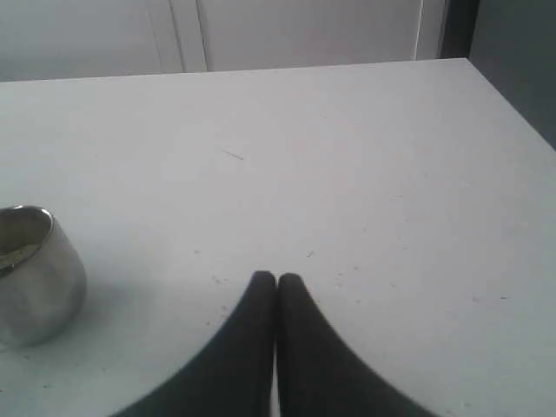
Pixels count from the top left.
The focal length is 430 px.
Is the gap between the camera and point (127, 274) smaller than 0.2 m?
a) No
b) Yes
a

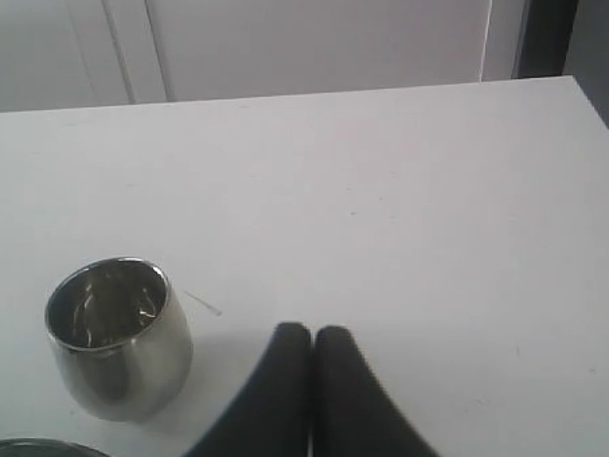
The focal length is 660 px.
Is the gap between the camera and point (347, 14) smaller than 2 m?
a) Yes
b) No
a

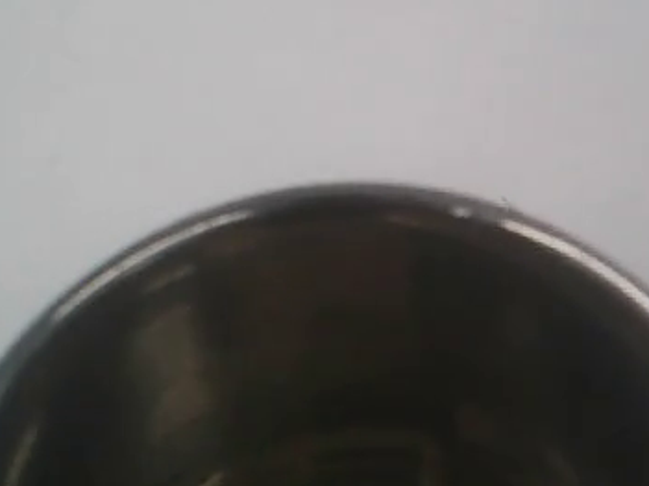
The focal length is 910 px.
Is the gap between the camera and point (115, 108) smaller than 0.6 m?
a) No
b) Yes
b

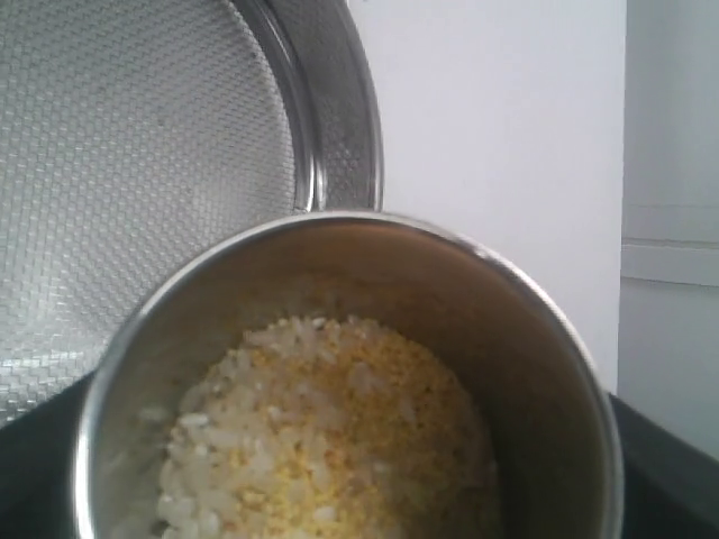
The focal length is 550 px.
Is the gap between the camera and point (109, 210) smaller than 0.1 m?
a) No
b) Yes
a

